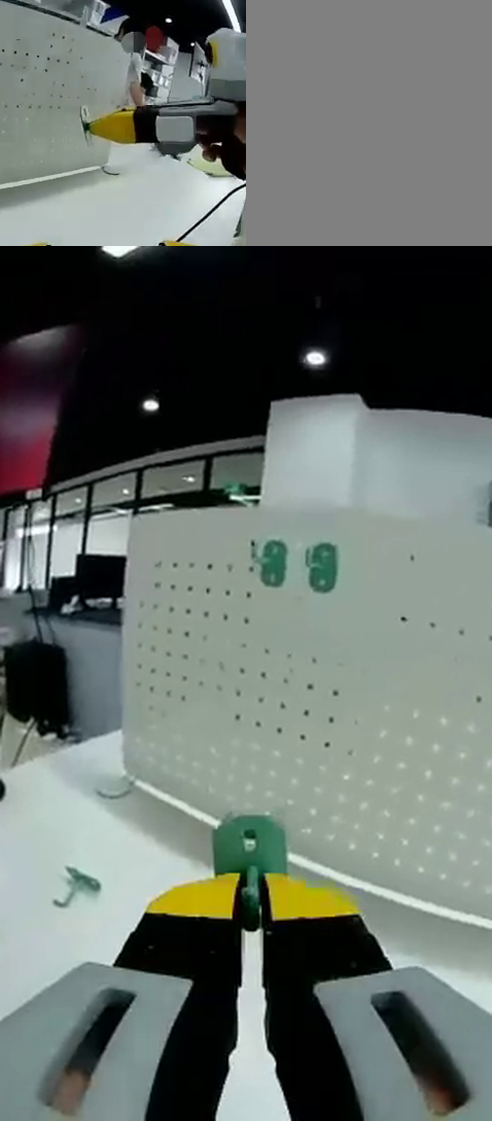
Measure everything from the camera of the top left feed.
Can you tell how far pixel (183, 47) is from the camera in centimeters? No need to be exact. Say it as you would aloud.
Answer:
five hundred forty-seven centimetres
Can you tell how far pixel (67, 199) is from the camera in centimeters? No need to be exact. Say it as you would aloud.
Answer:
forty-three centimetres
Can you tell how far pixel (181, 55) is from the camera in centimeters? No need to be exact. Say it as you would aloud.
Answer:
five hundred forty-nine centimetres
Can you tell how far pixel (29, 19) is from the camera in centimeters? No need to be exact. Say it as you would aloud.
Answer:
thirty-five centimetres
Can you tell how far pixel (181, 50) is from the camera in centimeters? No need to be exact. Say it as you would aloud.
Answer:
five hundred forty-nine centimetres
